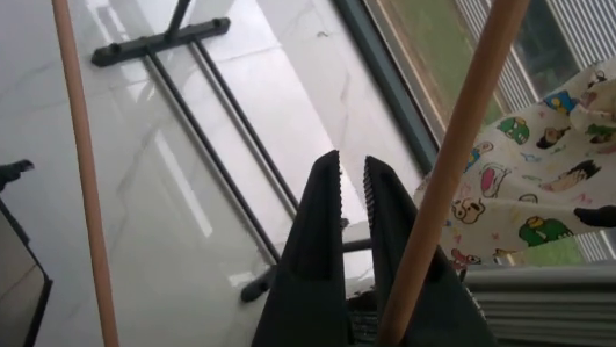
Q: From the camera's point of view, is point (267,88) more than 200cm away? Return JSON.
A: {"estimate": false}
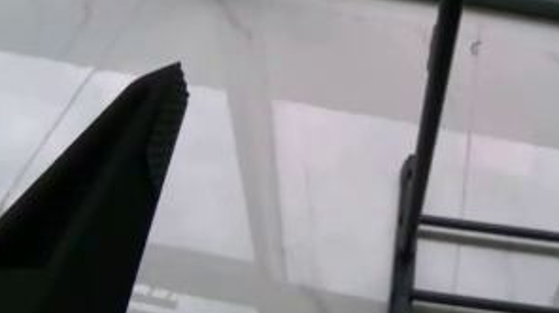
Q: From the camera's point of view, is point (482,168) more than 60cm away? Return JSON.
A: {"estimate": true}
